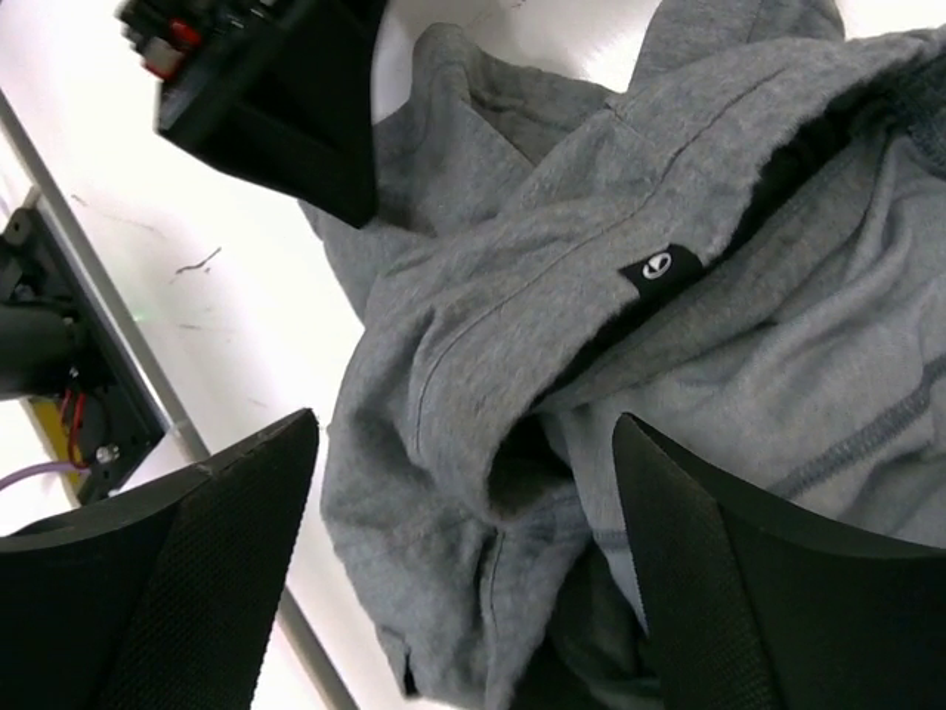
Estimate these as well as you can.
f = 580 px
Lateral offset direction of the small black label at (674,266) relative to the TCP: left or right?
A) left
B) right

B

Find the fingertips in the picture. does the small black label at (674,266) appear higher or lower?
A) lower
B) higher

B

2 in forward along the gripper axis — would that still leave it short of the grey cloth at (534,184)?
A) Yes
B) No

A

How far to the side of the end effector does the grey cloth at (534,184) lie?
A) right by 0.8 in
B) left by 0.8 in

A

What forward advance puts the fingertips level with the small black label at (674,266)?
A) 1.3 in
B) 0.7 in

A

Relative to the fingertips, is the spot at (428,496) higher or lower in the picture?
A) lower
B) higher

A

